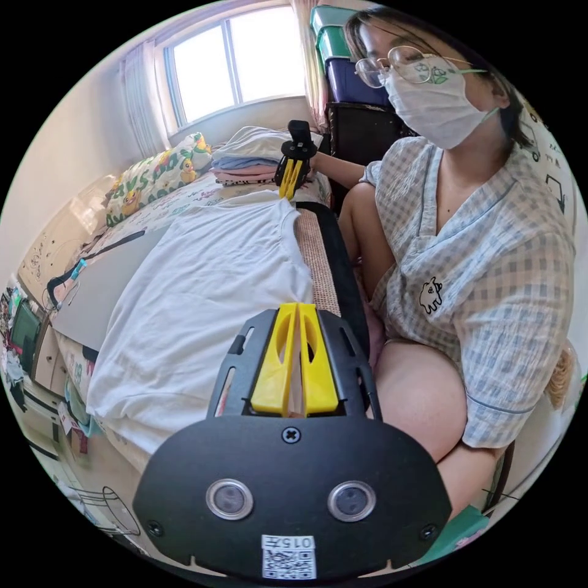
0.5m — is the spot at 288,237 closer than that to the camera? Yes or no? yes
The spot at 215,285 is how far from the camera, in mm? 258mm
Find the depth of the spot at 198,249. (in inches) 13.2in
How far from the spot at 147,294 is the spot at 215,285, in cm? 17.5cm
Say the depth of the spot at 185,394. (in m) 0.156m
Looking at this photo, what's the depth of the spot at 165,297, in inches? 10.2in
